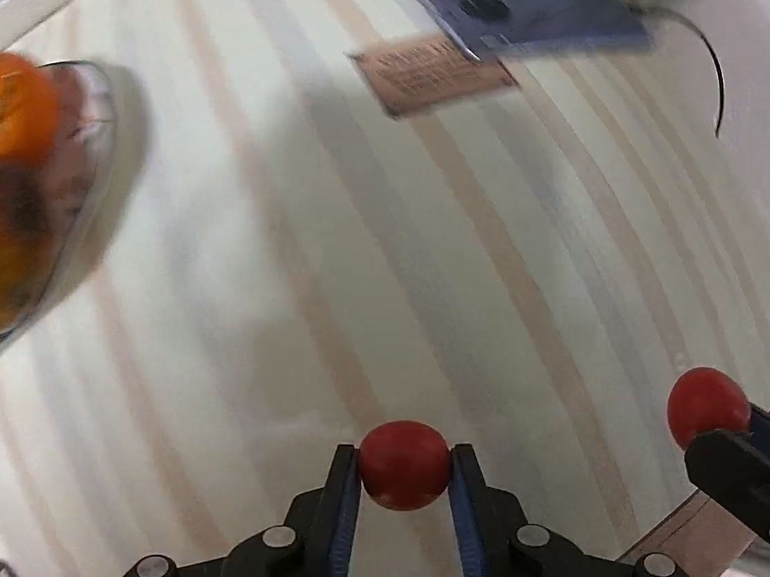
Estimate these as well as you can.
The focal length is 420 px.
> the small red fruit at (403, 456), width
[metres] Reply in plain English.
To fit around the small red fruit at (403, 456), the fingers should spread 0.025 m.
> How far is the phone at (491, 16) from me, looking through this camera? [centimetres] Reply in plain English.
The camera sees the phone at (491, 16) at a depth of 17.8 cm.
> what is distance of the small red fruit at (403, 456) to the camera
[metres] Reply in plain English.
The depth of the small red fruit at (403, 456) is 0.109 m.
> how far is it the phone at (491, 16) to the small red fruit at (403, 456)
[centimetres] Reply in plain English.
The straight-line distance between the phone at (491, 16) and the small red fruit at (403, 456) is 22.8 cm.
